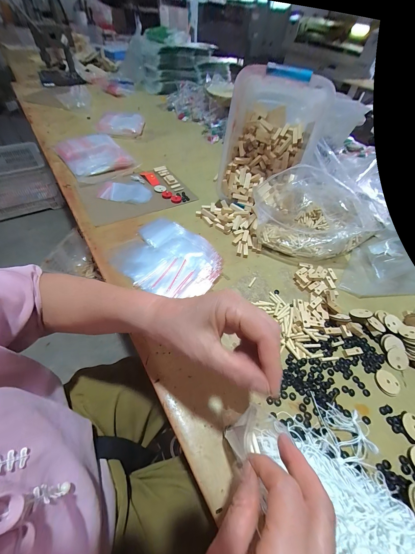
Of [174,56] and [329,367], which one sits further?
[174,56]

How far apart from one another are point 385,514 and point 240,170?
2.136 feet

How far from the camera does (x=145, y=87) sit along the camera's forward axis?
5.451 ft

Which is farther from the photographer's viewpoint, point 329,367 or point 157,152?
point 157,152

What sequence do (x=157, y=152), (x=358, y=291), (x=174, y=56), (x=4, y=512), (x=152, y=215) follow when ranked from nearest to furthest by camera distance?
(x=4, y=512), (x=358, y=291), (x=152, y=215), (x=157, y=152), (x=174, y=56)

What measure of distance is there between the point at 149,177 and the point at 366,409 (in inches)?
29.38

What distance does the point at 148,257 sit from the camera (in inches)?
17.37

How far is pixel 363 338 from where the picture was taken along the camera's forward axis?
37.8 centimetres

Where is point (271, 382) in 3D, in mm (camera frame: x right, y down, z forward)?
(50, 82, 164)

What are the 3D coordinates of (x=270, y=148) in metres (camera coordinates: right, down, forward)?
(0.171, -0.346, 0.568)

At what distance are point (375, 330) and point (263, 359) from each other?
331 mm

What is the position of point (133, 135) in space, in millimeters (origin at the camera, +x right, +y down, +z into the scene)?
(-310, -592, 882)

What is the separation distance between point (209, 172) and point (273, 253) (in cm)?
49.3

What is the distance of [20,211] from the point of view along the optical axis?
4.954 feet

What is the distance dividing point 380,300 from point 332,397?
24.8 cm

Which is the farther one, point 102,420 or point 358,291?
point 358,291

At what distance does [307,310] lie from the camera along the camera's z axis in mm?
396

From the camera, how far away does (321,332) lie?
0.367m

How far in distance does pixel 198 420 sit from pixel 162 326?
176mm

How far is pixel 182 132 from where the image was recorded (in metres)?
0.949

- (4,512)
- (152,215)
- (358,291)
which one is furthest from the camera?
(152,215)

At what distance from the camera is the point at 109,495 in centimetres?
31.7

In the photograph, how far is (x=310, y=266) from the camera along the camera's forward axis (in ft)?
1.523
